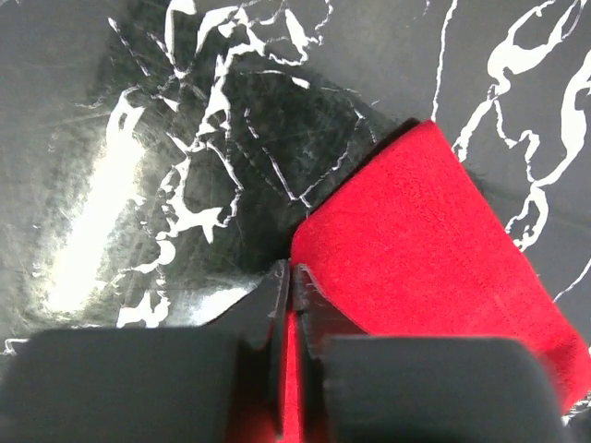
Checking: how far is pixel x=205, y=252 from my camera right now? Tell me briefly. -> The z-distance from the camera to pixel x=205, y=252 is 144 millimeters.
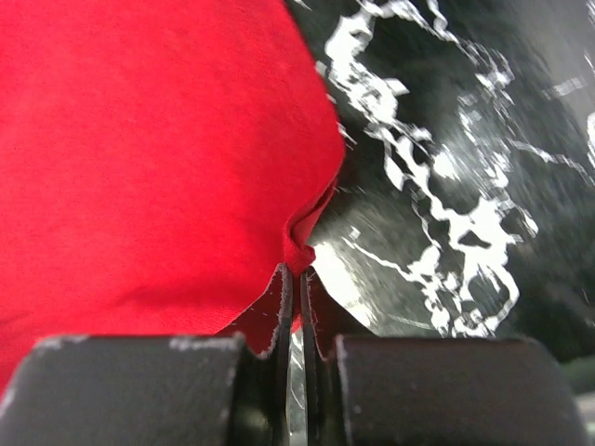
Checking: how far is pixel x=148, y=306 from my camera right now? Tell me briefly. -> The z-distance from the camera to pixel x=148, y=306 is 239 millimeters.
